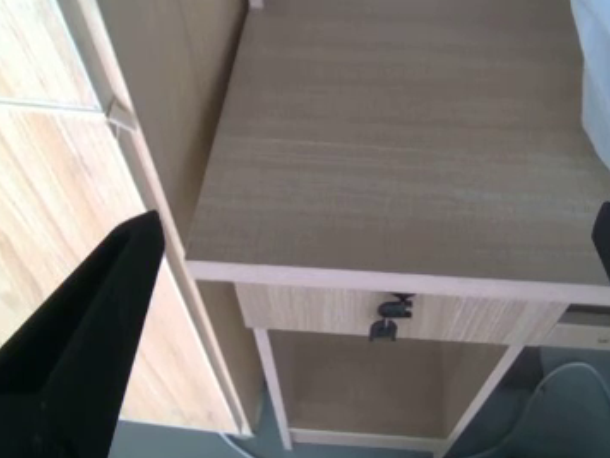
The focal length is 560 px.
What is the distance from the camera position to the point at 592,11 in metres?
0.396

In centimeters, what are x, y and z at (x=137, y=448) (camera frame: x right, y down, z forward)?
(-30.2, 39.7, 101.4)

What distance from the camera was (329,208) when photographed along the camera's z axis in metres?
0.454

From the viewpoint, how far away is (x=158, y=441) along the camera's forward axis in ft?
3.343

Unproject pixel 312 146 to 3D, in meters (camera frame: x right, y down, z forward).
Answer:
(0.006, -0.069, 0.492)

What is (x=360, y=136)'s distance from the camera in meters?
0.500

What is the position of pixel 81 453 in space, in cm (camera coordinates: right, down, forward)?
(-3.7, 3.7, 9.2)

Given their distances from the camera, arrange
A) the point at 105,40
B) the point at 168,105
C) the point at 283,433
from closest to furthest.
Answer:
the point at 105,40 → the point at 168,105 → the point at 283,433

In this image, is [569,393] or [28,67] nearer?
[28,67]

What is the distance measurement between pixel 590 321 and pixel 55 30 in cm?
46.6

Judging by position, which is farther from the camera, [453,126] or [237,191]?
[453,126]

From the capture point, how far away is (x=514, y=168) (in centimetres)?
47.7

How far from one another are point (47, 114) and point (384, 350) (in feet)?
2.476

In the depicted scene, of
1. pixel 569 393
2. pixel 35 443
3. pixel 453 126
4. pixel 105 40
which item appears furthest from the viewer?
pixel 569 393

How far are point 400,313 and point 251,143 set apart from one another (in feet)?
0.630

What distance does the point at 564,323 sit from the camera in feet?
1.621

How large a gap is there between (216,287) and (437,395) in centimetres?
50.1

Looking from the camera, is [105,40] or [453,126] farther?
[453,126]

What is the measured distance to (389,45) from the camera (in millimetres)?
574

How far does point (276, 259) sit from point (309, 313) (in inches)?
3.78

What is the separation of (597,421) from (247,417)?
638 millimetres

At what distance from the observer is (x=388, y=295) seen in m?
0.455

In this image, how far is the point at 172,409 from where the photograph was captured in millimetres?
887
